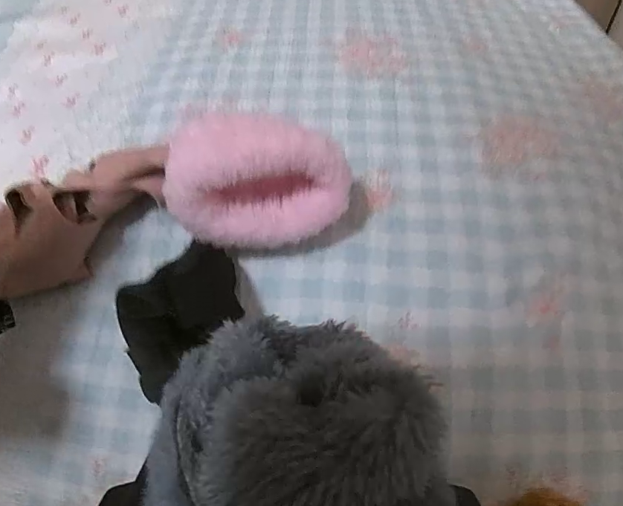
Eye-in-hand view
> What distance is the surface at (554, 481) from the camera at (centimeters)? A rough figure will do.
14 centimeters.
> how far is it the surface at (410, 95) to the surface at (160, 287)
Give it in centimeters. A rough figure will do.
18 centimeters.
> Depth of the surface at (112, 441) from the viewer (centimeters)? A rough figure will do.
16 centimeters.
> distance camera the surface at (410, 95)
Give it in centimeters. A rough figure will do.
25 centimeters.
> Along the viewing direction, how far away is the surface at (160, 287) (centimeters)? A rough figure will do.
17 centimeters.
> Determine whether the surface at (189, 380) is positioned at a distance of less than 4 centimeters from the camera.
No.
